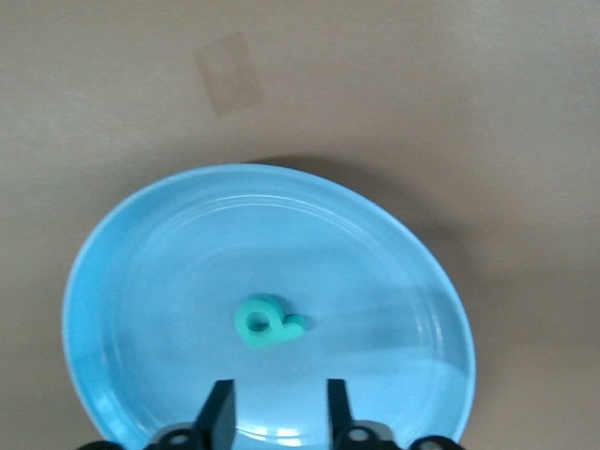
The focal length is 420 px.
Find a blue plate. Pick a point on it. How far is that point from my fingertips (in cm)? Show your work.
Where the fingertips would meet: pixel (280, 402), depth ~ 16.4 cm
Blue plate: pixel (176, 263), depth ~ 19.8 cm
Ahead = object depth - fingertip depth = 19.8 - 16.4 = 3.4 cm
Right of the fingertips ~ -5.2 cm
Down from the fingertips ~ -5.4 cm
Distance = sqrt(ahead**2 + right**2 + down**2) = sqrt(3.4**2 + (-5.2)**2 + (-5.4)**2) = 8.2 cm
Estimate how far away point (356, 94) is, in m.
0.172
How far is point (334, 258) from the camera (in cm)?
18.8
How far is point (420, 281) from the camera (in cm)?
17.7
